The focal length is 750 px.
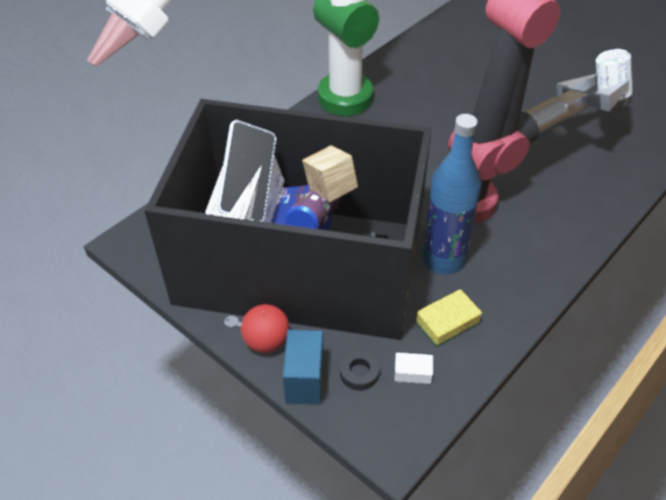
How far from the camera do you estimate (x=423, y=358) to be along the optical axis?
1.14m

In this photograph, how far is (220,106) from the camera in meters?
1.23

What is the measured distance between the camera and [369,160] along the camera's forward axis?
4.119 ft

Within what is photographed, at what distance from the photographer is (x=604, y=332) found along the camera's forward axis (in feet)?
6.93

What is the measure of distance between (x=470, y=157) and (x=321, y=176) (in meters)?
0.23

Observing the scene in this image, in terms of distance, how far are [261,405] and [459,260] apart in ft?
2.96

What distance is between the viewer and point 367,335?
1.20 m

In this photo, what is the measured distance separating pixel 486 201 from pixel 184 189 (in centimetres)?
53.0

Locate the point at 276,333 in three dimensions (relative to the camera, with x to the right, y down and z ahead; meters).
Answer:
(-0.085, 0.126, 1.136)

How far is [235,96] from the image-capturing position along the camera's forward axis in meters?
2.83

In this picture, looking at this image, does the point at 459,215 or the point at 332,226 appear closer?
the point at 459,215

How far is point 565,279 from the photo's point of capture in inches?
50.04

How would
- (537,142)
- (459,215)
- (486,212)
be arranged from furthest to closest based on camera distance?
(537,142) → (486,212) → (459,215)

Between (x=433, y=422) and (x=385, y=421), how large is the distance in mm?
70

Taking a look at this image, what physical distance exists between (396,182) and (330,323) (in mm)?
271

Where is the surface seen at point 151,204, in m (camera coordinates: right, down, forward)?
(-0.257, -0.064, 1.084)

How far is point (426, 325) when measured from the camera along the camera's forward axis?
3.868 feet

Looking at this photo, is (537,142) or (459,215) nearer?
(459,215)

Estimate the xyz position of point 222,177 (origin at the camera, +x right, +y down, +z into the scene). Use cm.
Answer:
(-16.7, -11.0, 115.7)

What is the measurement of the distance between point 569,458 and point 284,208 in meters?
0.65

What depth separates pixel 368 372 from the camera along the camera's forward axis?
3.782ft

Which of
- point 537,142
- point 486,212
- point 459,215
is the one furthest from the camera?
point 537,142
